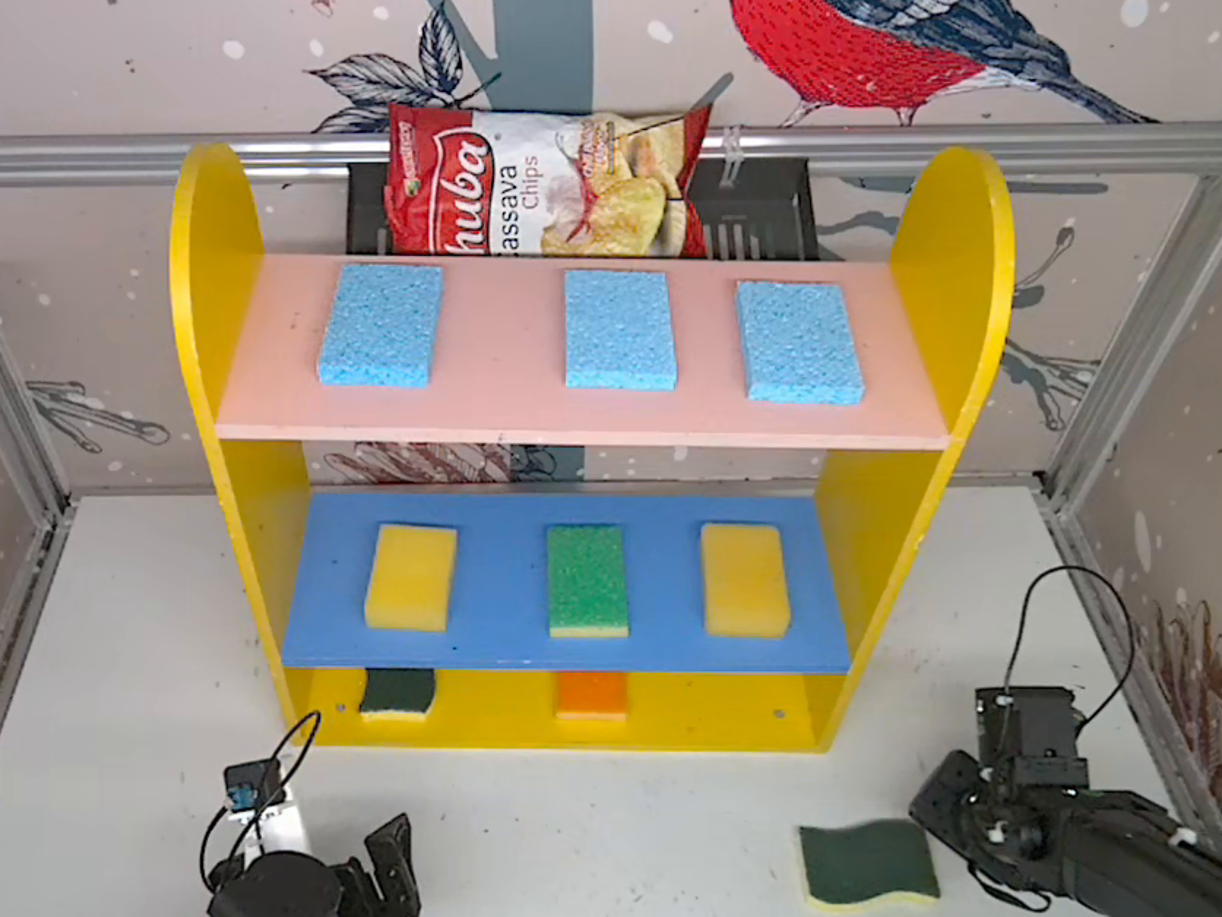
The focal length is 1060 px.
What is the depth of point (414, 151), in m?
0.888
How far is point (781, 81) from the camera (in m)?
0.935
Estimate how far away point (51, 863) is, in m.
0.963
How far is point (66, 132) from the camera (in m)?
0.940
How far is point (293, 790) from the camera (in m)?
0.719
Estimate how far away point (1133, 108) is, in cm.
93.8
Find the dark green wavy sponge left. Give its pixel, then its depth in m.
(386, 688), 1.027 m
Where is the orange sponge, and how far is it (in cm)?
(582, 695), 102.5 cm
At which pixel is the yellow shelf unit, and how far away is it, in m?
(559, 517), 0.999 m
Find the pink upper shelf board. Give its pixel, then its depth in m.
(500, 376), 0.740 m
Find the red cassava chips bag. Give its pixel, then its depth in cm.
(459, 182), 88.1 cm
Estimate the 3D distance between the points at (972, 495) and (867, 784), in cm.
44.6
